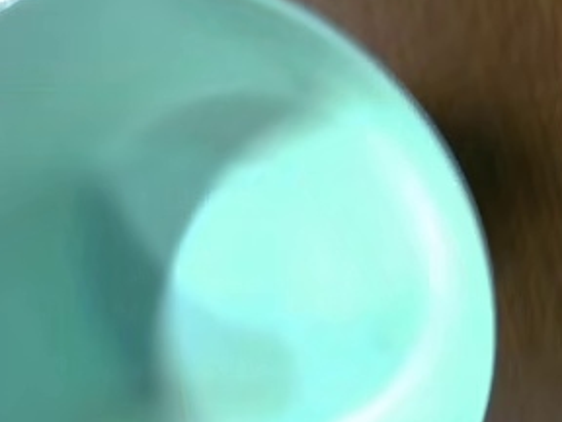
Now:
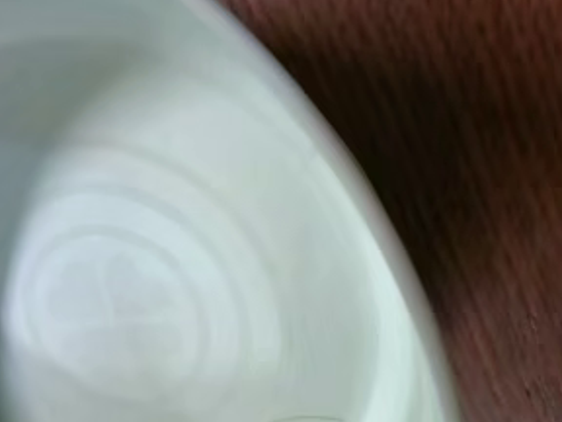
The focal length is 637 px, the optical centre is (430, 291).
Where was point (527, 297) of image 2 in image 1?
[545, 312]
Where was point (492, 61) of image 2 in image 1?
[537, 161]
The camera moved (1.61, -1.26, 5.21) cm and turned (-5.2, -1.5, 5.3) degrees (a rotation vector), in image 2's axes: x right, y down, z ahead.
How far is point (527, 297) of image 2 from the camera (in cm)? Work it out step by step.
Match in image 1: (545, 312)
Lens distortion: small
Corrected for the turn = (545, 312) rotated by (5.2, 1.5, -5.3) degrees = (561, 243)
Parallax in y = 243 - 297 = -54 px
Pixels from centre = 243 - 291 = -48 px
Depth = (focal length * move down - pixels from centre * move ahead) / parallax = (637 * (-1.26) - (-48) * 5.21) / (-54) = (-802.62 - (-250.08)) / (-54) = -552.54 / (-54) = 10.2 cm
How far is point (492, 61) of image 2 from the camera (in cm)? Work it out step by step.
Match in image 1: (537, 161)
Lens distortion: small
Corrected for the turn = (537, 161) rotated by (5.2, 1.5, -5.3) degrees = (541, 88)
Parallax in x = 541 - 492 = 49 px
Pixels from centre = 541 - 430 = 111 px
Depth = (focal length * move right - pixels from centre * move ahead) / parallax = (637 * 1.61 - 111 * 5.21) / 49 = (1025.57 - 578.31) / 49 = 447.26 / 49 = 9.1 cm
